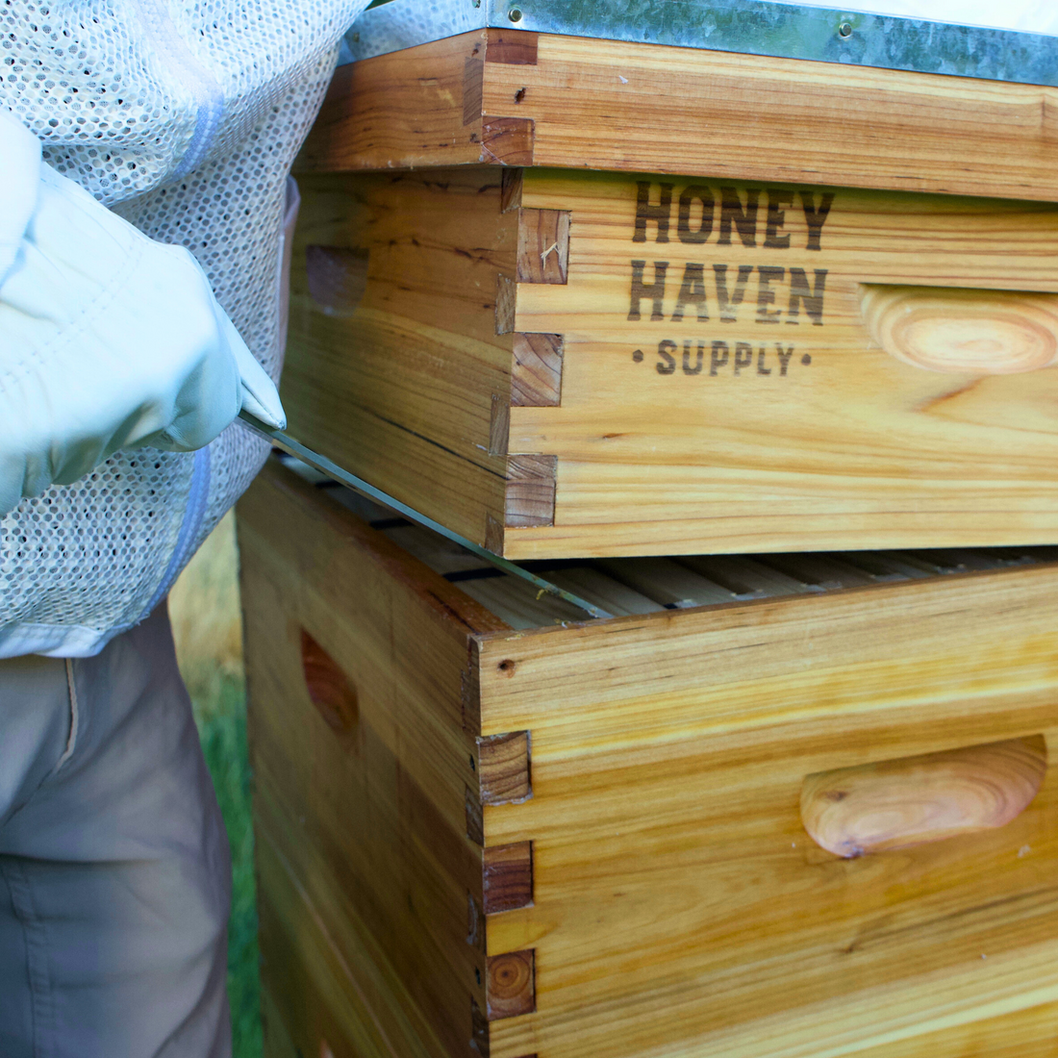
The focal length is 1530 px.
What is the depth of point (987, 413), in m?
0.698
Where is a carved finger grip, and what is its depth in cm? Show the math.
Position in the image: (921, 796)
Edges: (803, 820), (1045, 771)
Size in the image = √((1045 - 803)² + (820 - 771)²) = 247 px
Actual size ≈ 11.6 cm
Distance = focal length × actual size / size in the image = 1530 × 11.6 / 247 = 71.9 cm
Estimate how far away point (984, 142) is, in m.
0.656
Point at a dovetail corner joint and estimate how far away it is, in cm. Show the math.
Position in the image: (542, 245)
Edges: (541, 282), (545, 210)
Size in the image = √((545 - 541)² + (282 - 210)²) = 72 px
Actual size ≈ 2.9 cm
Distance = focal length × actual size / size in the image = 1530 × 2.9 / 72 = 61.6 cm
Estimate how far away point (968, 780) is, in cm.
73.3
